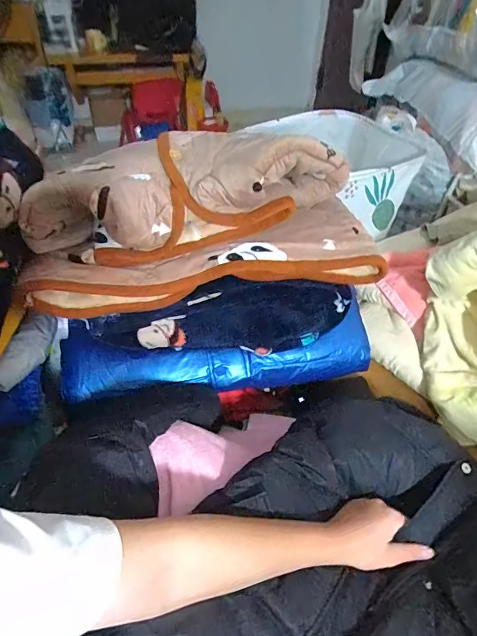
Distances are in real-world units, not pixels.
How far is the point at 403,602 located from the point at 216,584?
0.223m

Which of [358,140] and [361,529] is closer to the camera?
[361,529]

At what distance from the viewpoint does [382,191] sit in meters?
0.960

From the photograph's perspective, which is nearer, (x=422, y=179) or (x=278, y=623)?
(x=278, y=623)

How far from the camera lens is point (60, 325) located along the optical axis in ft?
1.822

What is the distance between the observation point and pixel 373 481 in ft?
1.644

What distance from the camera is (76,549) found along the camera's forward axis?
0.899 ft

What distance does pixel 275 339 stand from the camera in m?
0.583

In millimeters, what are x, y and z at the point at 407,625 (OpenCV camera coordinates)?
(175, 318, 406)

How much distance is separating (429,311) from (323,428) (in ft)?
1.330

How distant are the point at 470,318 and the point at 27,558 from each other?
2.534 feet

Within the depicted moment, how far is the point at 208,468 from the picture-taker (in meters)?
0.467

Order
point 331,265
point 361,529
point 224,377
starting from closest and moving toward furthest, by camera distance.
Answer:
1. point 361,529
2. point 331,265
3. point 224,377

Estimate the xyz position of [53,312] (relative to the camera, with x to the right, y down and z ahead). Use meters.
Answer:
(-0.225, -0.007, 0.478)

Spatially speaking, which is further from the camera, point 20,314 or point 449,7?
point 449,7

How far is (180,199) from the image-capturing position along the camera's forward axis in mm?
459

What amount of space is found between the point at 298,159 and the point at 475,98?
3.854 feet

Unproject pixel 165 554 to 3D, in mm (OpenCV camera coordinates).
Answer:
(-60, 194, 323)

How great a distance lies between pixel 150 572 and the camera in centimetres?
31.1

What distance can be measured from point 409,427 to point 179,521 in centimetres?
33.9

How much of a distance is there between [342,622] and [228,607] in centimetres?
12.7

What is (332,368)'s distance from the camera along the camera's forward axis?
25.04 inches

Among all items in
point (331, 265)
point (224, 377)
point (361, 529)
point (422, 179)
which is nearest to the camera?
point (361, 529)
